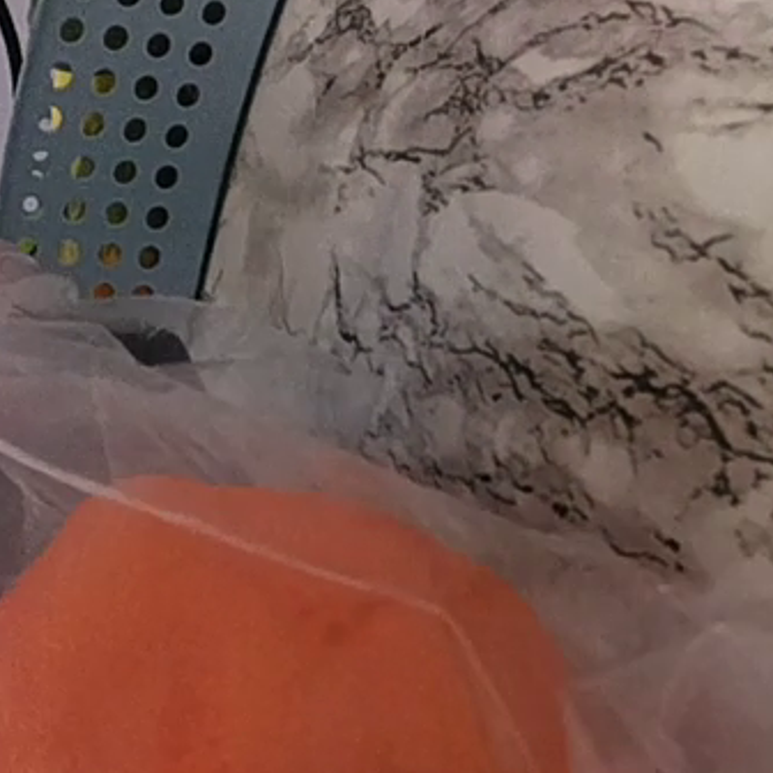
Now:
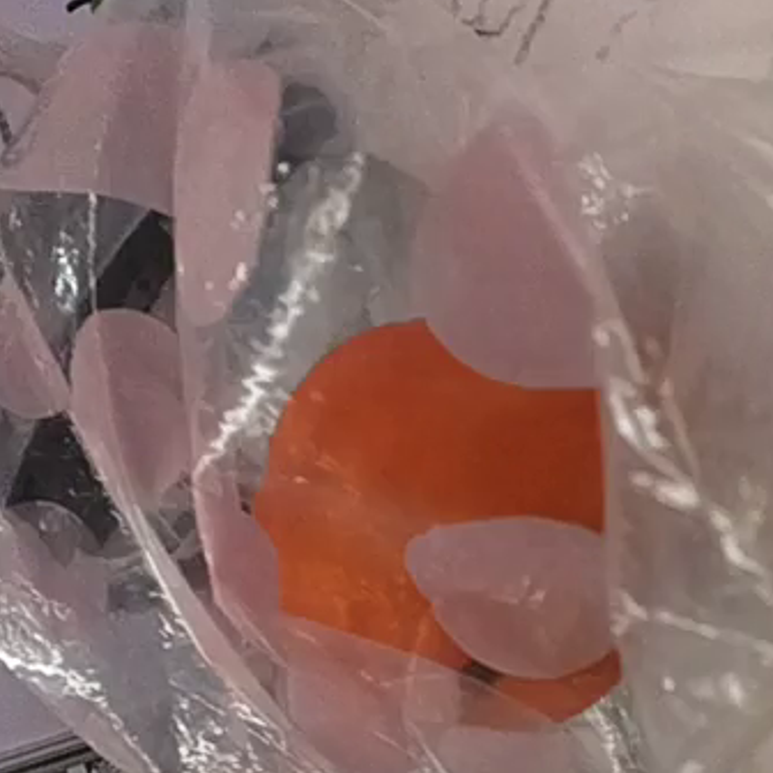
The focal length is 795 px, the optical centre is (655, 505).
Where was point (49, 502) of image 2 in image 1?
out of view
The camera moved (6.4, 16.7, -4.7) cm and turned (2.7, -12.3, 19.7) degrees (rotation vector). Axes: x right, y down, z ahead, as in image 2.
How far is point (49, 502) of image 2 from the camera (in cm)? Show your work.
Match in image 1: out of view, so can't triangulate
Depth by eye ≈ 14.0 cm
